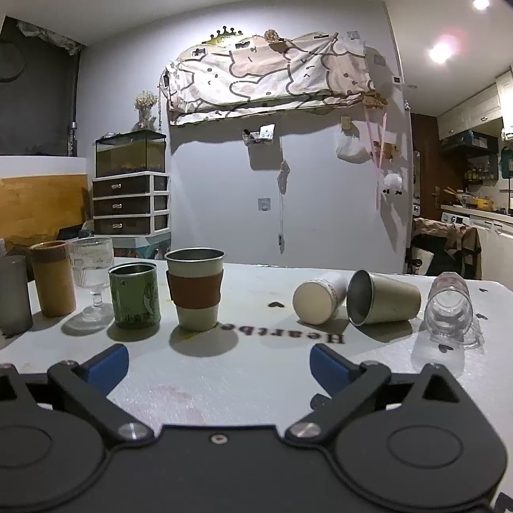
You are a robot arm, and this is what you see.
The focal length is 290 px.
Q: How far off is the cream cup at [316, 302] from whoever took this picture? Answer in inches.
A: 15.4 in.
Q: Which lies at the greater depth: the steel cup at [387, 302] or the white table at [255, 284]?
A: The white table.
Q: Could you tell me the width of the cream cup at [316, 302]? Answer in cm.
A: 6.0 cm.
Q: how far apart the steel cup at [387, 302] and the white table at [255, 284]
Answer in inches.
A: 11.1 in.
